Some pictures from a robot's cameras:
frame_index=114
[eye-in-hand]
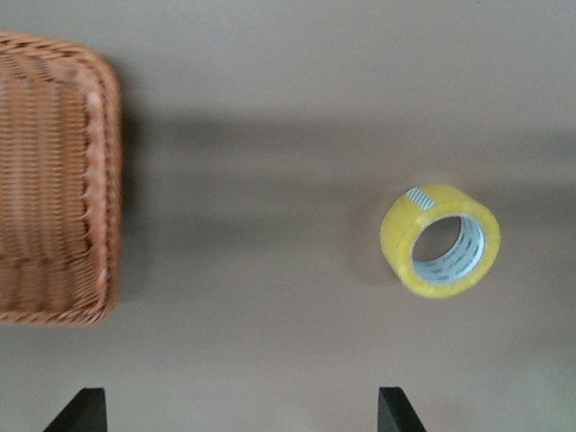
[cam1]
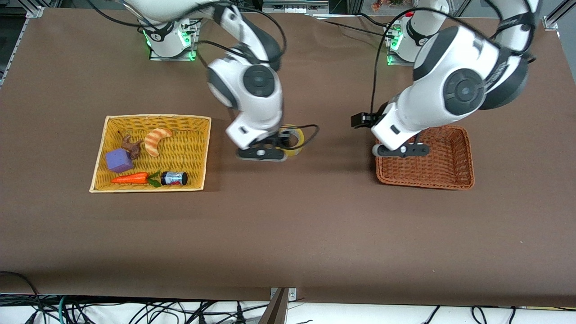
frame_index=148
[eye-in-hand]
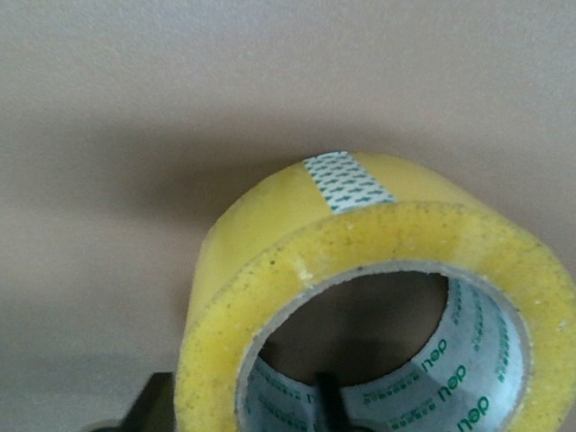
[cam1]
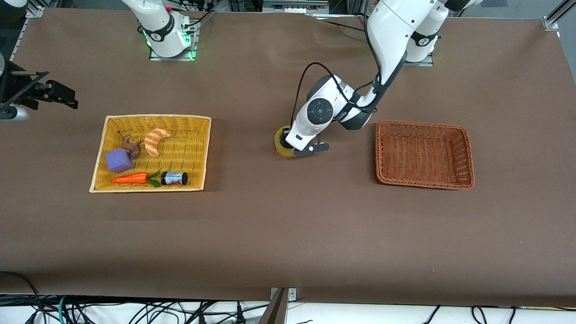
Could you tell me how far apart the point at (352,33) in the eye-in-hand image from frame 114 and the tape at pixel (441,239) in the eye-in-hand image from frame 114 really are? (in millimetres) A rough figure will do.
Somewhere around 241 millimeters.
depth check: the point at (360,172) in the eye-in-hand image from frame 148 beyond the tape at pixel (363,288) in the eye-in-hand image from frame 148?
no
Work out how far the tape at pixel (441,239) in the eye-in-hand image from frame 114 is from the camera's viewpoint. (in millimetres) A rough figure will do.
Its depth is about 510 millimeters.
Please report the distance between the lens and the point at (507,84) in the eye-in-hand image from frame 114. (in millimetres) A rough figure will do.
The point at (507,84) in the eye-in-hand image from frame 114 sits about 453 millimeters away.
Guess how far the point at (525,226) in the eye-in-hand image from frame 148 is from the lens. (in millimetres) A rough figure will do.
Approximately 161 millimeters.
